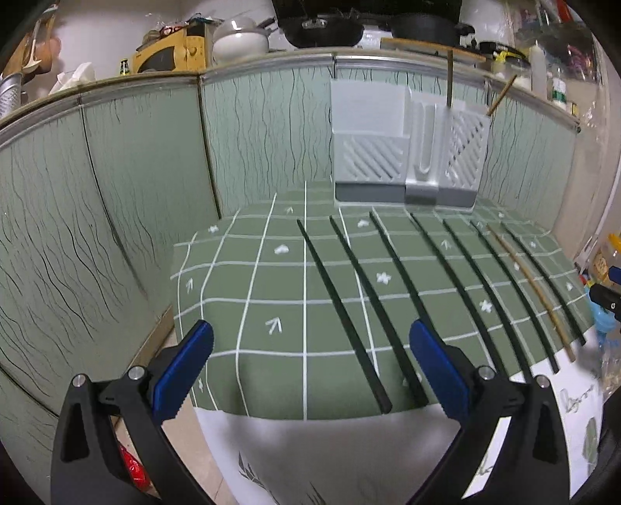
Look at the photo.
1. I'd like to know the distance between pixel (x=379, y=346) and pixel (x=438, y=297).
[A] 12.1 centimetres
[B] 7.9 centimetres
B
2. How far apart are pixel (x=193, y=358) and pixel (x=254, y=350) in real space, point to point?
[A] 5.3 centimetres
[B] 7.8 centimetres
B
3. I'm trying to figure out how much farther back pixel (x=304, y=182) is than pixel (x=269, y=349). Any idea?
[A] 26.6 centimetres
[B] 40.3 centimetres
[C] 61.1 centimetres
[D] 17.5 centimetres
A
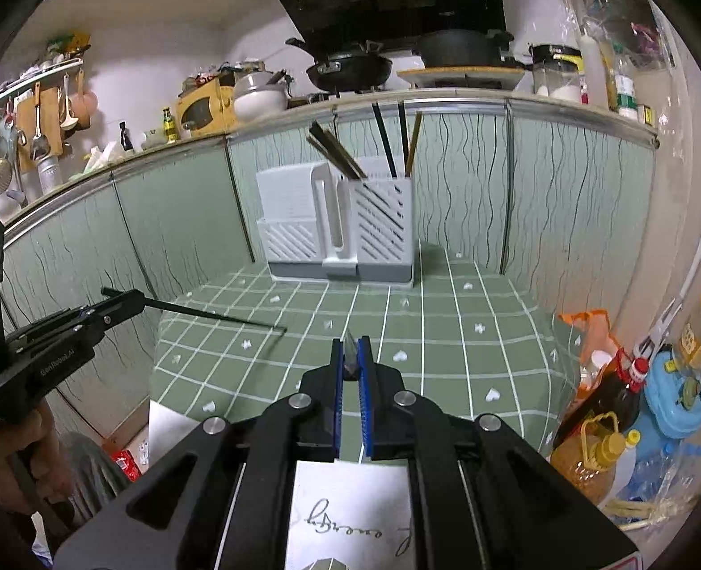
4. I'd like to know the distance between pixel (x=309, y=59) and pixel (x=365, y=164).
[A] 117.5 centimetres
[B] 258.4 centimetres
[C] 24.3 centimetres
[D] 53.5 centimetres
A
5. How far apart are pixel (x=459, y=202) and pixel (x=411, y=252) in real space, point to point?
[A] 35.4 centimetres
[B] 63.1 centimetres
A
6. I'm trying to figure out how much farther back pixel (x=365, y=164) is than pixel (x=348, y=167). Any idea?
[A] 10.8 centimetres
[B] 7.2 centimetres
B
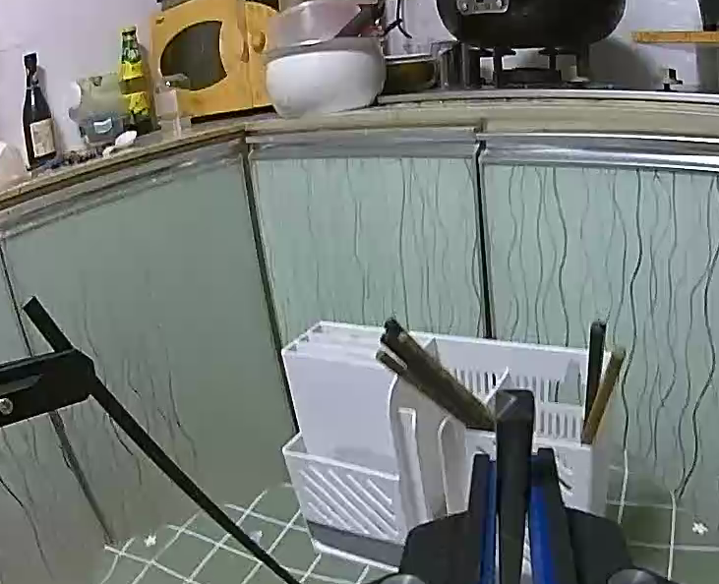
7. I'd like to know the distance between pixel (x=617, y=302) and pixel (x=405, y=88).
[A] 55.5 centimetres
[B] 25.3 centimetres
[C] 5.2 centimetres
[D] 11.5 centimetres
A
8. How far apart are pixel (x=132, y=158) and pixel (x=147, y=342) in real space, point to point?
[A] 28.1 centimetres
[B] 13.7 centimetres
A
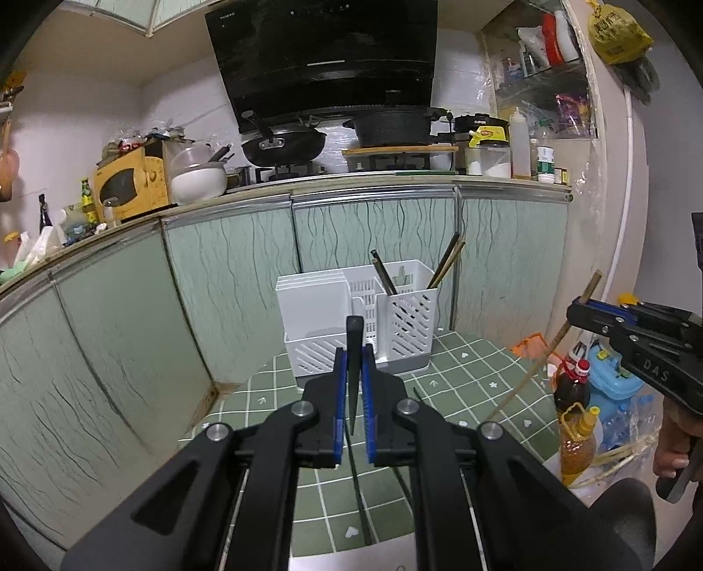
9. I'd like to know the distance between pixel (x=170, y=341) and pixel (x=569, y=261).
[A] 65.2 centimetres
[B] 136.7 centimetres
B
10. How far apart are pixel (x=581, y=320) and pixel (x=451, y=212) in real space, point to point?
[A] 60.1 centimetres
[B] 253.3 centimetres
[C] 123.4 centimetres
A
